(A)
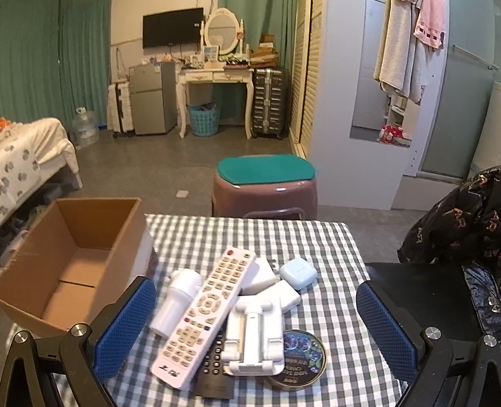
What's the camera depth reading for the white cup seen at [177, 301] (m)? It's about 0.288 metres away.
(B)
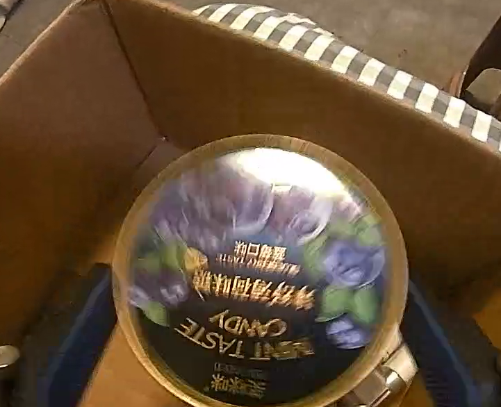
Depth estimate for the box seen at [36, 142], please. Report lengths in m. It's about 0.155 metres away.
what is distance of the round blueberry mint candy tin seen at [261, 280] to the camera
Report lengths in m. Looks like 0.098 metres.
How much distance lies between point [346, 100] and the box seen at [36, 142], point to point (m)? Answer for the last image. They're about 0.120 metres apart.
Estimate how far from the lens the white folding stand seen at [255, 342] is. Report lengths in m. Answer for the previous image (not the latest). It's about 0.233 metres away.
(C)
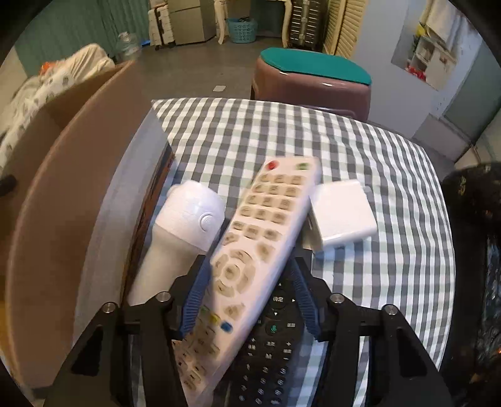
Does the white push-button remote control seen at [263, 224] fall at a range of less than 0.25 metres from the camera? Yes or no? Yes
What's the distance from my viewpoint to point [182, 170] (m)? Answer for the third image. 0.184 metres.
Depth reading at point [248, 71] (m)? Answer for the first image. Around 2.094 metres.
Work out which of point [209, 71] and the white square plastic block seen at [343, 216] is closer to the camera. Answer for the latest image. It's the white square plastic block seen at [343, 216].
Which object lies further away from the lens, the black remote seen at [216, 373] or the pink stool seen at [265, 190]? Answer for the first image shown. That would be the pink stool.
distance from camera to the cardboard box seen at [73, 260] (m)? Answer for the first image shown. Maybe 0.359 metres.
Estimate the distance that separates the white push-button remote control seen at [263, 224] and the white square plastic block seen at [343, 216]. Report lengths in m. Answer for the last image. About 0.063 metres, straight-line.
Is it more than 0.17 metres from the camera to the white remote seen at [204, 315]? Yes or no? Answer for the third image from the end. Yes
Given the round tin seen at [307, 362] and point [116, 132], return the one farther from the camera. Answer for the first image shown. Point [116, 132] is further.
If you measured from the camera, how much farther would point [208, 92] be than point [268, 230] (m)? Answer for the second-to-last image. 0.060 metres, approximately.
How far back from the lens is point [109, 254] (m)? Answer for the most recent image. Maybe 0.101 metres.
